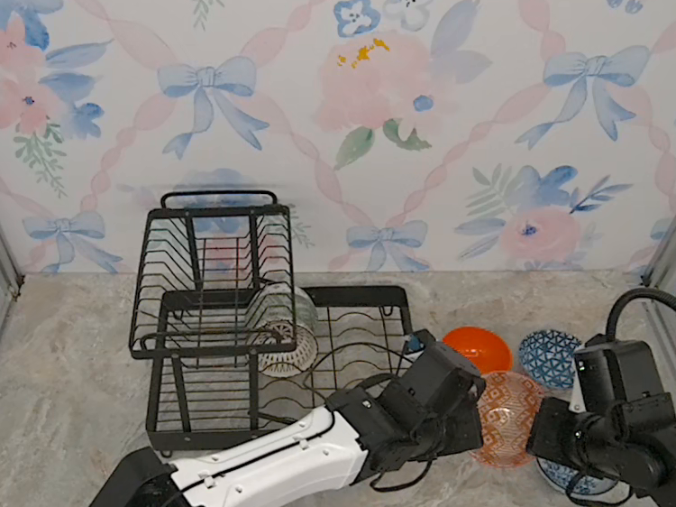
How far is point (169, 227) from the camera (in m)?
0.946
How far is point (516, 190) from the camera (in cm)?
111.8
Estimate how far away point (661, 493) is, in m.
0.555
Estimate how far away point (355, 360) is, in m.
1.105
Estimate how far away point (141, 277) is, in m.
0.896
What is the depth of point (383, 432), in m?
0.613
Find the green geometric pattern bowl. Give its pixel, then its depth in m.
(299, 306), 1.104 m
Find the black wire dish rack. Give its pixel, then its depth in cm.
(240, 350), 81.3 cm
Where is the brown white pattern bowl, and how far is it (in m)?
(287, 364), 1.085 m
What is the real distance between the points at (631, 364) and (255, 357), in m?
0.415
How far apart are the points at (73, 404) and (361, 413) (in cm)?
59.3
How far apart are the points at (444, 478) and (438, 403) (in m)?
0.351
